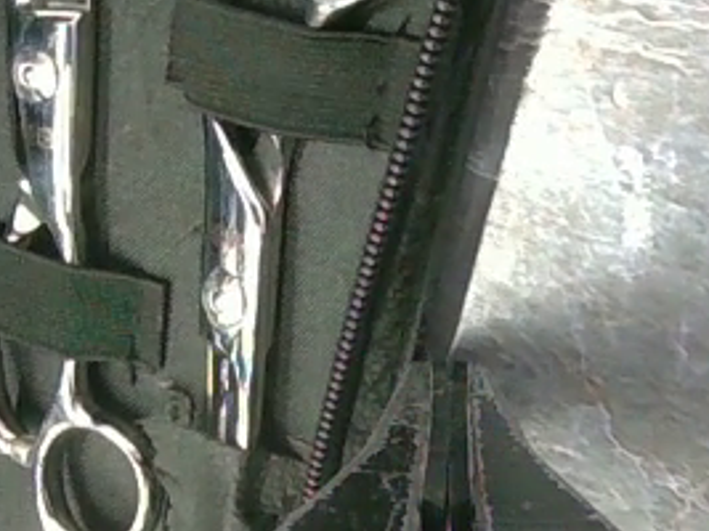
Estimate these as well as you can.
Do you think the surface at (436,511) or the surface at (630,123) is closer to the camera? surface at (436,511)
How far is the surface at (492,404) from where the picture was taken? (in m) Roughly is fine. 0.12
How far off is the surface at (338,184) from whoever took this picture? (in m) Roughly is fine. 0.15
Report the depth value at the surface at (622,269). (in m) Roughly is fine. 0.14
